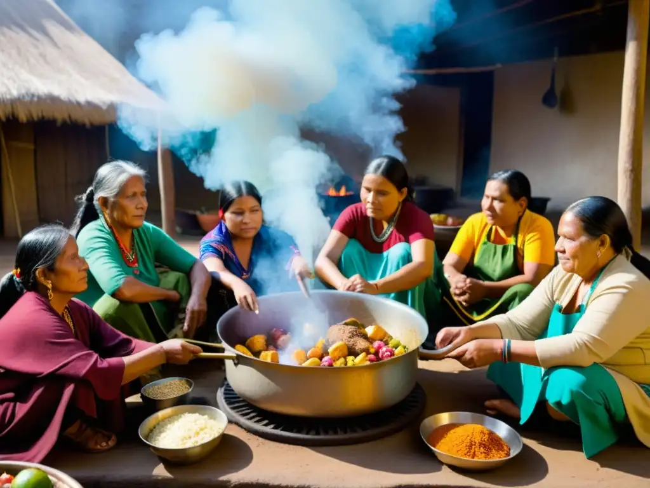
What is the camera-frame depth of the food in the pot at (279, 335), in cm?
326.6
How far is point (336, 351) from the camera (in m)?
2.85
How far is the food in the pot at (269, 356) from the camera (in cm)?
277.9
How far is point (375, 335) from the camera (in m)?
3.10
